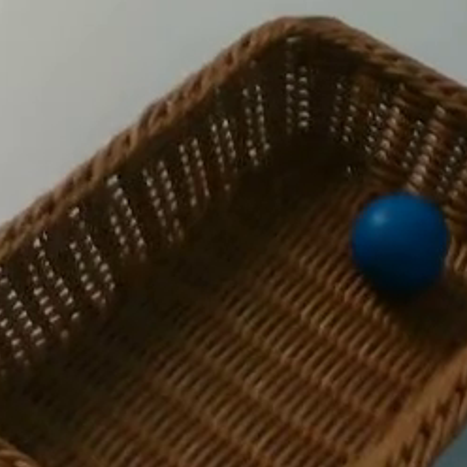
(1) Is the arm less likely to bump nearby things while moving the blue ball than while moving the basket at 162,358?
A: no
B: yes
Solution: B
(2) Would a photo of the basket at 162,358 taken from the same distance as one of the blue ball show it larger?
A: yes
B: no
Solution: A
